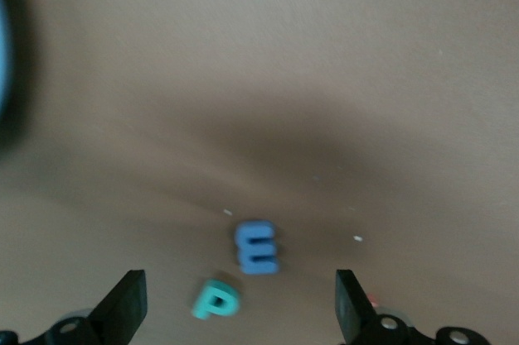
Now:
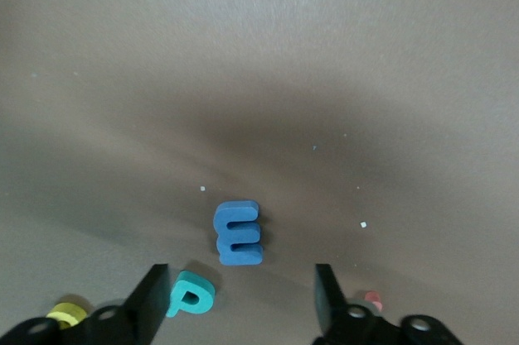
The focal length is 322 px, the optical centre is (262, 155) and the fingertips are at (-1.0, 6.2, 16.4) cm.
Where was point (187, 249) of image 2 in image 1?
[214, 261]
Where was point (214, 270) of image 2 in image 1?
[237, 278]
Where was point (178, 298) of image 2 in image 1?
[207, 302]
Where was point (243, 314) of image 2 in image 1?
[262, 316]
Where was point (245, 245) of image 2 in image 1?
[263, 257]
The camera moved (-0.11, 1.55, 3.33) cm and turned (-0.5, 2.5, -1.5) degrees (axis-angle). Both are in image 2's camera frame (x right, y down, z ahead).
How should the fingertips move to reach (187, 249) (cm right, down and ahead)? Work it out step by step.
Same point in image 1: (214, 261)
Lens distortion: small
With the camera's turn undone = (214, 261) rotated by (0.5, -2.5, 1.5) degrees = (197, 257)
Shift in x = 197 - 187 = 10 px
Pixels from centre = 197 - 262 = -65 px
Depth = (focal length * move right - pixels from centre * move ahead) / shift = (322 * (-0.11) - (-65) * 3.33) / 10 = (-35.42 - (-216.45)) / 10 = 181.03 / 10 = 18.1 cm
Right of the camera = (x - centre x) * depth / focal length = (187 - 262) * 18.1 / 322 = -4.2 cm
Down from the camera = (y - centre y) * depth / focal length = (249 - 155) * 18.1 / 322 = 5.3 cm
Offset = (right, down, depth) - fingertips = (-4.2, 5.3, 18.1) - (-1.0, 6.2, 16.4) = (-3.2, -0.9, 1.7) cm
Between the fingers? no
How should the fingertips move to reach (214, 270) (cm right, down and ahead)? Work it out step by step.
Same point in image 1: (237, 278)
Lens distortion: small
With the camera's turn undone = (237, 278) rotated by (0.5, -2.5, 1.5) degrees = (220, 274)
Shift in x = 220 - 214 = 6 px, too small to triangulate
Depth by eye ≈ 19.2 cm
Right of the camera = (x - centre x) * depth / focal length = (214 - 262) * 19.2 / 322 = -2.9 cm
Down from the camera = (y - centre y) * depth / focal length = (270 - 155) * 19.2 / 322 = 6.9 cm
Offset = (right, down, depth) - fingertips = (-2.9, 6.9, 19.2) - (-1.0, 6.2, 16.4) = (-1.9, 0.7, 2.8) cm
Between the fingers? no
